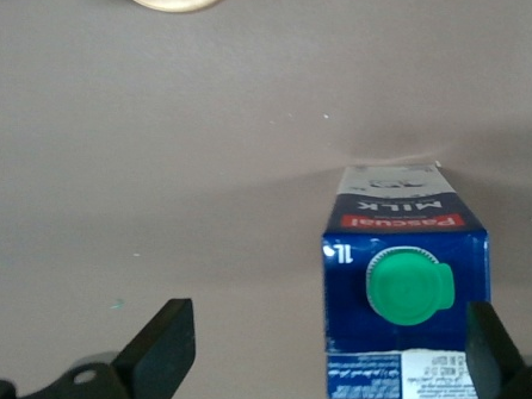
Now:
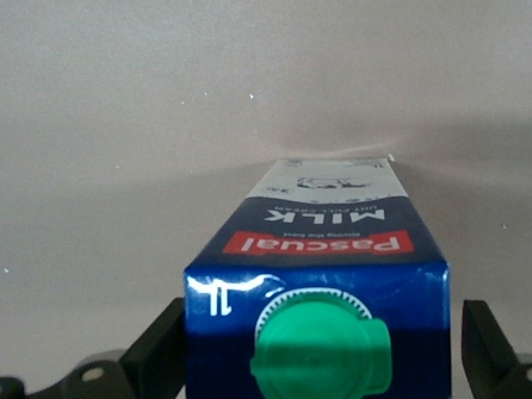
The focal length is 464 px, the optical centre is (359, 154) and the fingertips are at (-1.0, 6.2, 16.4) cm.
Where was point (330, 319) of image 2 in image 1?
[415, 263]
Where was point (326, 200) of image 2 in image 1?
[395, 196]
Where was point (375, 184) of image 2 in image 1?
[429, 184]
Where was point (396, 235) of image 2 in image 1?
[451, 216]
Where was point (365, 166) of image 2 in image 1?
[418, 170]
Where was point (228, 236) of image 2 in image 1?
[339, 217]
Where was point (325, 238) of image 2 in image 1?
[403, 219]
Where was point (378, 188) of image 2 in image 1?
[432, 187]
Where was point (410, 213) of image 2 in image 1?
[459, 203]
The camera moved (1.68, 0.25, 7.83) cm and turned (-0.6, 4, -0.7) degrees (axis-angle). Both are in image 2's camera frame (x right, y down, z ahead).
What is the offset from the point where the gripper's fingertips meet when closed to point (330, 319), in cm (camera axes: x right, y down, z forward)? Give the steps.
Same point in image 1: (415, 263)
Lens distortion: small
Without the rotation = (415, 263) rotated by (0.6, -4, 0.7) degrees = (381, 258)
Parallax in y = 258 - 319 = -61 px
Pixels from centre = 258 - 154 = 104 px
Depth = (focal length × move down - pixels from centre × move ahead) / parallax = (464 × 0.25 - 104 × 7.83) / (-61) = (116 - 814.32) / (-61) = -698.32 / (-61) = 11.4 cm
Right of the camera = (x - centre x) × depth / focal length = (330 - 359) × 11.4 / 464 = -0.7 cm
Down from the camera = (y - centre y) × depth / focal length = (319 - 154) × 11.4 / 464 = 4.1 cm
From the fingertips = (right, down, depth) - fingertips = (-0.7, 4.1, 11.4) - (-1.0, 6.2, 16.4) = (0.3, -2.1, -5.0) cm
Would the fingertips close on that exact spot? no
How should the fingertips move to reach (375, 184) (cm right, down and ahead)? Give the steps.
Same point in image 1: (429, 184)
Lens distortion: small
Without the rotation = (429, 184) rotated by (0.6, -4, 0.7) degrees = (396, 180)
Parallax in x = 396 - 375 = 21 px
Pixels from centre = 396 - 359 = 37 px
Depth = (focal length × move right - pixels from centre × move ahead) / parallax = (464 × 1.68 - 37 × 7.83) / 21 = (779.52 - 289.71) / 21 = 489.81 / 21 = 23.3 cm
Right of the camera = (x - centre x) × depth / focal length = (375 - 359) × 23.3 / 464 = 0.8 cm
Down from the camera = (y - centre y) × depth / focal length = (184 - 154) × 23.3 / 464 = 1.5 cm
From the fingertips = (right, down, depth) - fingertips = (0.8, 1.5, 23.3) - (-1.0, 6.2, 16.4) = (1.8, -4.7, 6.9) cm
Would the fingertips close on that exact spot? no
